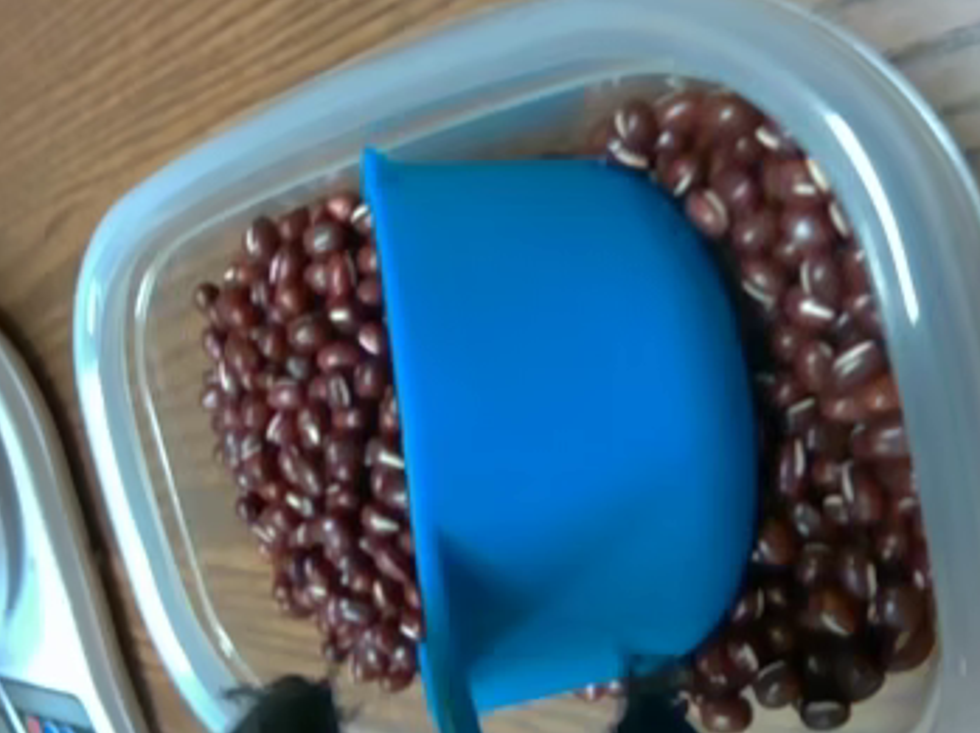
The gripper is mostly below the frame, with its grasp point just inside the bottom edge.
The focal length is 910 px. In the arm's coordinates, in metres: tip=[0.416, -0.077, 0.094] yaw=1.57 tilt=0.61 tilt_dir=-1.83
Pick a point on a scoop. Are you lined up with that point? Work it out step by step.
Scoop: at (563, 425)
Spot straight below the gripper: (592, 628)
Error right in the image ≈ -0.005 m
Error up in the image ≈ 0.026 m
Image right, in the arm's axes = (cos(yaw), sin(yaw)) = (cos(1.57), sin(1.57)) = (0.001, 1.000)
Image up, in the arm's axes = (-sin(yaw), cos(yaw)) = (-1.000, 0.001)
Move = error right × image right + error up × image up = -0.005 × (0.001, 1.000) + 0.026 × (-1.000, 0.001) = (-0.026, -0.005) m
Target = tip + move = (0.416, -0.077) + (-0.026, -0.005) = (0.390, -0.082) m
Distance to move = √((-0.026)² + (-0.005)²) = 0.026 m
Lined up (within 0.02 m)? 0.026 ≥ 0.02, so no
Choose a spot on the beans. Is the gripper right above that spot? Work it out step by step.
Beans: at (285, 425)
Spot straight below the gripper: (592, 628)
Error right in the image ≈ -0.081 m
Error up in the image ≈ 0.005 m
Image right, in the arm's axes = (cos(yaw), sin(yaw)) = (cos(1.57), sin(1.57)) = (0.001, 1.000)
Image up, in the arm's axes = (-sin(yaw), cos(yaw)) = (-1.000, 0.001)
Move = error right × image right + error up × image up = -0.081 × (0.001, 1.000) + 0.005 × (-1.000, 0.001) = (-0.005, -0.081) m
Target = tip + move = (0.416, -0.077) + (-0.005, -0.081) = (0.411, -0.158) m
Distance to move = √((-0.005)² + (-0.081)²) = 0.081 m
Lined up (within 0.02 m)? 0.081 ≥ 0.02, so no
